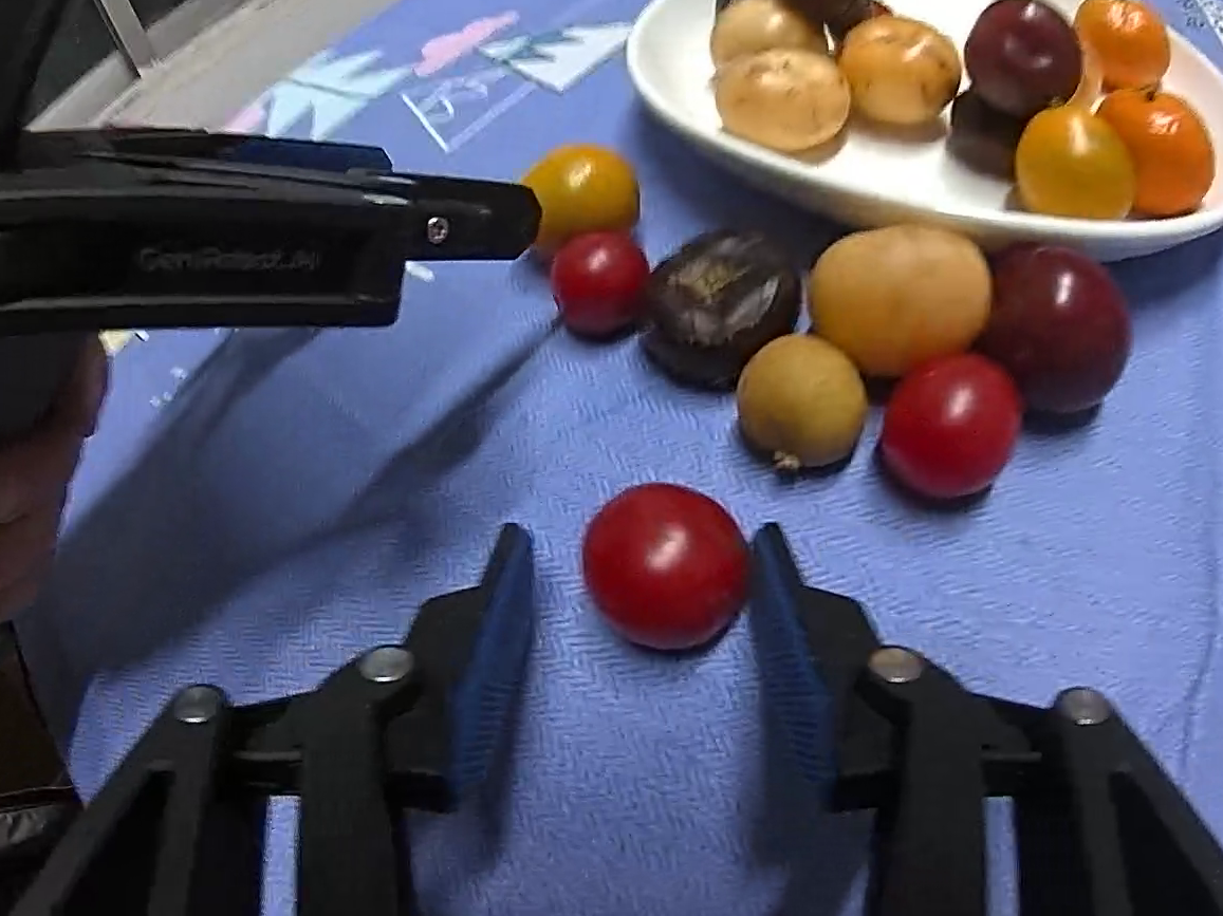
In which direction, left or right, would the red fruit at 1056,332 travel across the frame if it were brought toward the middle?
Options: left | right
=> left
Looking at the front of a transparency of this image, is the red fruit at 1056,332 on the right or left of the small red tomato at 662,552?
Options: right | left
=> right
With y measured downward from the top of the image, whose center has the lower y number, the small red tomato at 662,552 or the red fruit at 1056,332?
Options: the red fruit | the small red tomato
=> the red fruit
